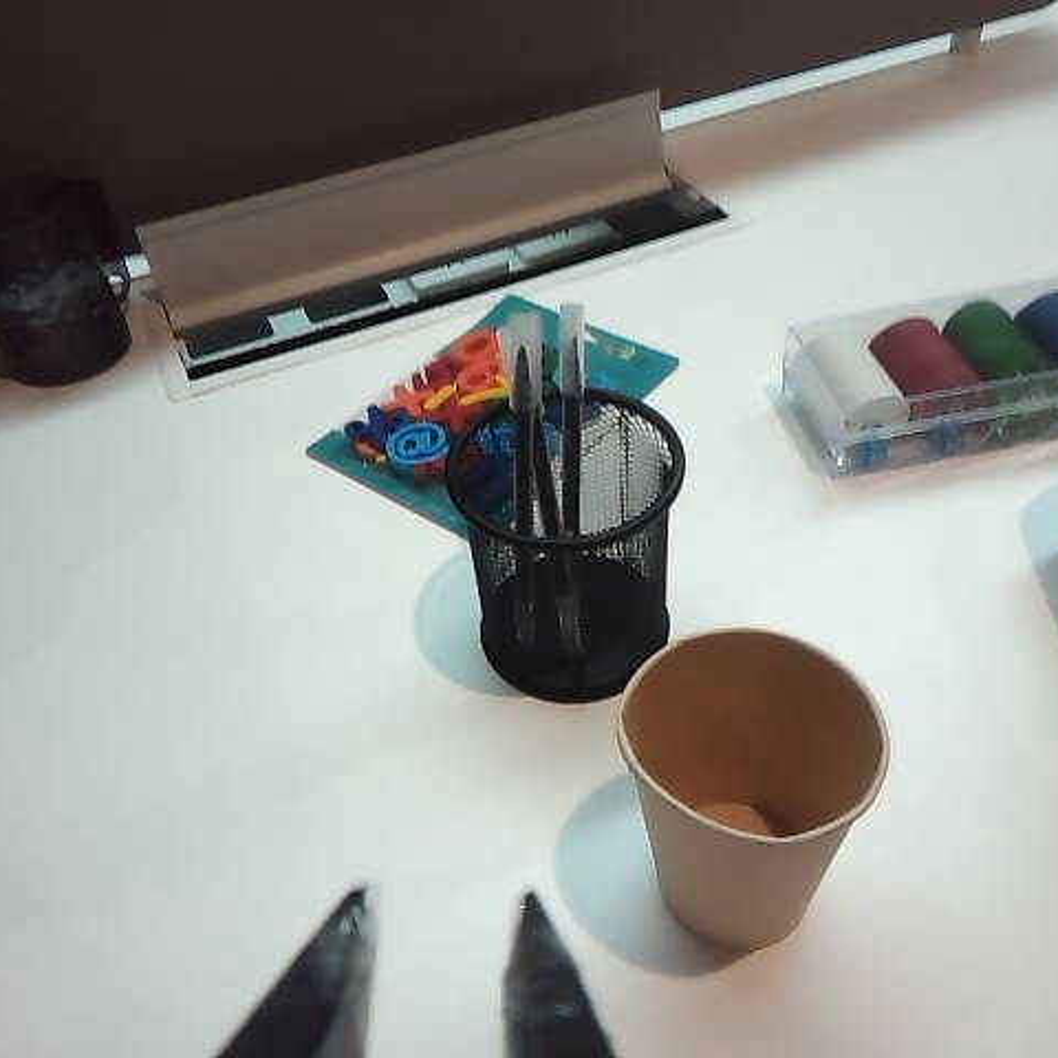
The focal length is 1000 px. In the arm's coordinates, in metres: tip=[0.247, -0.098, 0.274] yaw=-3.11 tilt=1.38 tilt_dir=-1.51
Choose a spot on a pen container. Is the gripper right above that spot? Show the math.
Pen container: at (565, 554)
Spot straight below the gripper: below the picture
Error right in the picture ≈ -0.001 m
Error up in the picture ≈ 0.214 m
Picture right, in the arm's axes = (cos(yaw), sin(yaw)) = (cos(-3.11), sin(-3.11)) = (-1.000, -0.032)
Picture up, in the arm's axes = (-sin(yaw), cos(yaw)) = (0.032, -1.000)
Move = error right · picture right + error up · picture up = -0.001 · (-1.000, -0.032) + 0.214 · (0.032, -1.000) = (0.008, -0.214) m
Goal = tip + move = (0.247, -0.098) + (0.008, -0.214) = (0.255, -0.312) m
Distance to move = √(0.008² + (-0.214)²) = 0.214 m
Lined up (within 0.02 m)? 0.214 ≥ 0.02, so no
